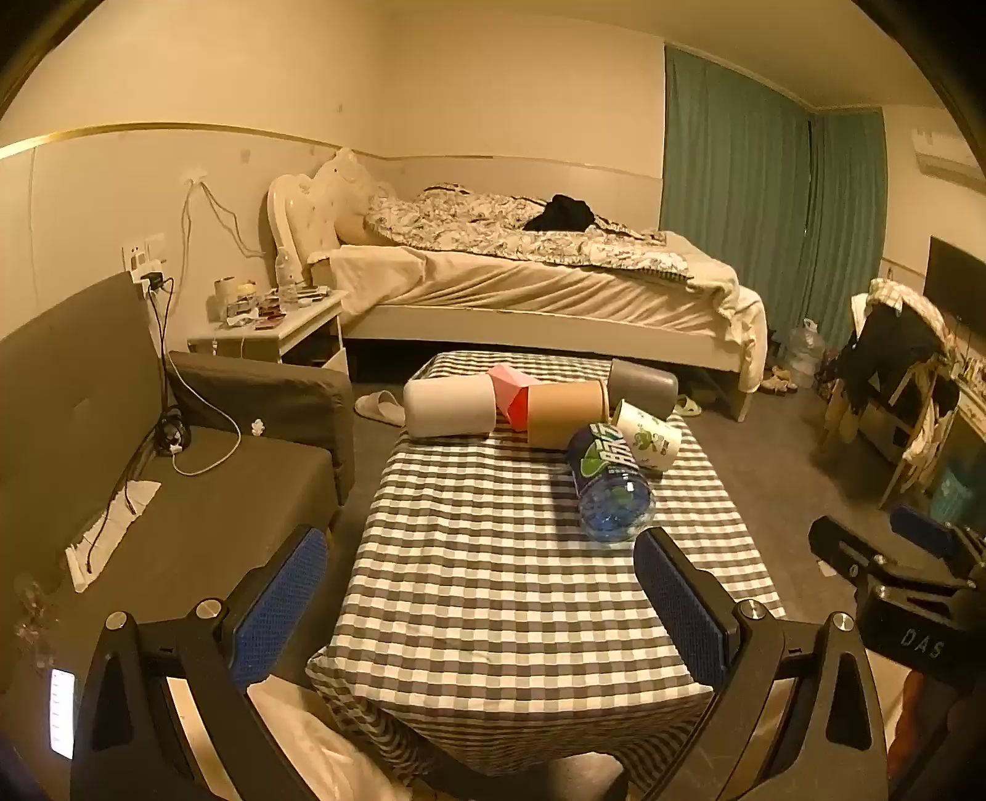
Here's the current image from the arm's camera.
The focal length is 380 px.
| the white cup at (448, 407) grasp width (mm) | 69 |
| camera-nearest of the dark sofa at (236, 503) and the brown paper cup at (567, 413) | brown paper cup |
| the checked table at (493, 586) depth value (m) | 0.29 |
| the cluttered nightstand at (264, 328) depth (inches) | 37 |
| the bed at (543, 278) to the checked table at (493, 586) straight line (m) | 1.23 |
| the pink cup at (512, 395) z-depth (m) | 0.45 |
